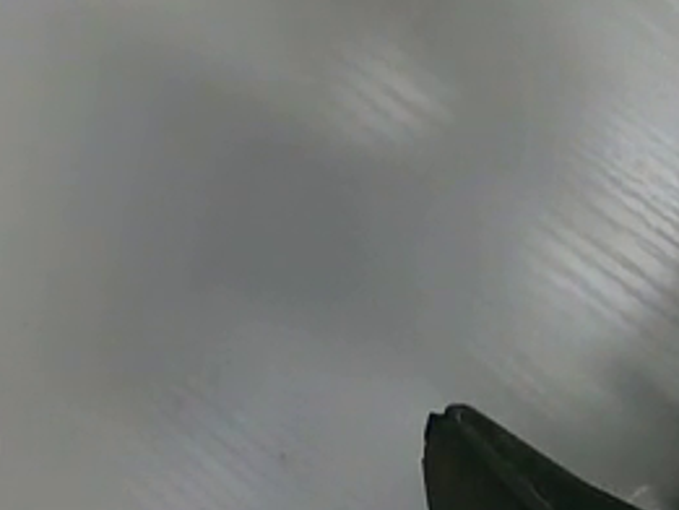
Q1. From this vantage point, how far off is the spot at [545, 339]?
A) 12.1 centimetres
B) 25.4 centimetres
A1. B) 25.4 centimetres

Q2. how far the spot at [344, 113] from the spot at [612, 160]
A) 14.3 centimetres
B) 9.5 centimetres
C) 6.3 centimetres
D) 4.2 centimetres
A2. C) 6.3 centimetres

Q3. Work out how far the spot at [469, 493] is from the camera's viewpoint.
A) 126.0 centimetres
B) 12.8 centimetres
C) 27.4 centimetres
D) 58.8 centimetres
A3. B) 12.8 centimetres

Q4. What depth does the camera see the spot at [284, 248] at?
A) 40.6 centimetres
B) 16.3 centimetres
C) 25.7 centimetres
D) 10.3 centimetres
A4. C) 25.7 centimetres

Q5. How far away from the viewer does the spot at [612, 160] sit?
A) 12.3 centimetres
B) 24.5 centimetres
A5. B) 24.5 centimetres

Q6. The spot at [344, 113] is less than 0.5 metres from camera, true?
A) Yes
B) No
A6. A) Yes

